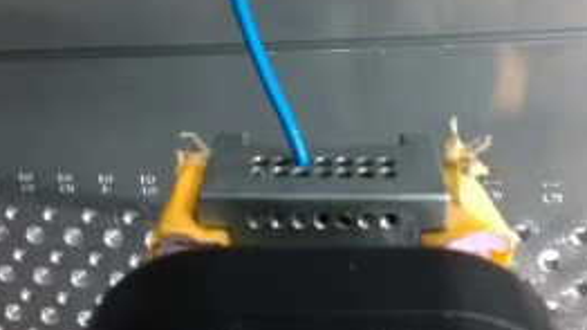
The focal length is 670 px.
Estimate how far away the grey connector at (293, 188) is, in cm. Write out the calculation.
True size ~ 4.3 cm
Edges: (202, 188), (444, 188)
Apparent size = 444 - 202 = 242 px
Distance from the camera = focal length * true size / apparent size = 670 * 4.3 / 242 = 11.9 cm
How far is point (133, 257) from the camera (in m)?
0.297
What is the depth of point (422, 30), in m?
0.237
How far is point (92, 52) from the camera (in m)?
0.278
